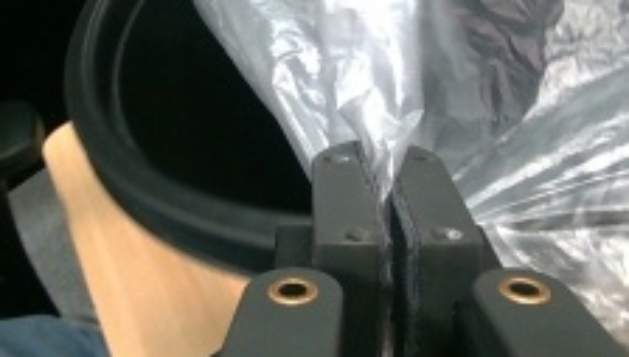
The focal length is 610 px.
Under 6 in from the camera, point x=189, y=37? no
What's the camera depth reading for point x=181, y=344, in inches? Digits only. 17.5
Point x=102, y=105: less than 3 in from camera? no
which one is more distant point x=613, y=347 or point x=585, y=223 point x=585, y=223
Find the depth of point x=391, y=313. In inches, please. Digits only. 3.5
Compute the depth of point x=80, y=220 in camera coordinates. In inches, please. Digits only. 22.2
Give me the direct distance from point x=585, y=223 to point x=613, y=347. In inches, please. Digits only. 2.2
